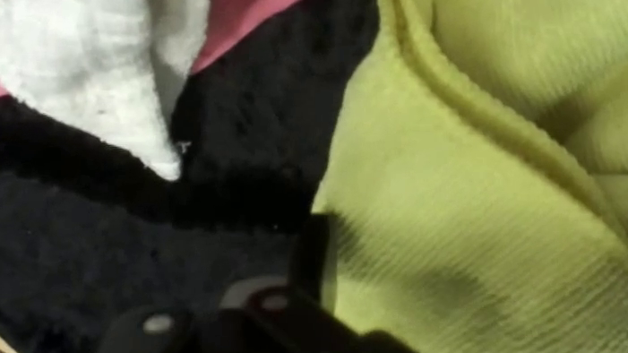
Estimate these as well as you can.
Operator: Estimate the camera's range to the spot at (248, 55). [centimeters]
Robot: 19.4 centimeters
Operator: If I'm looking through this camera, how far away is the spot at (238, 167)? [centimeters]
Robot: 21.1 centimeters
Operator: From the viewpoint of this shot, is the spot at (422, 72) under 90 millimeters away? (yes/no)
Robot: no
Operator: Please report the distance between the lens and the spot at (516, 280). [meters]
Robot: 0.135 meters
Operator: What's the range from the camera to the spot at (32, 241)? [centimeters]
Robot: 26.2 centimeters
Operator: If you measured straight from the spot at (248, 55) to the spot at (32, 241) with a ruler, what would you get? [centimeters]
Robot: 12.5 centimeters
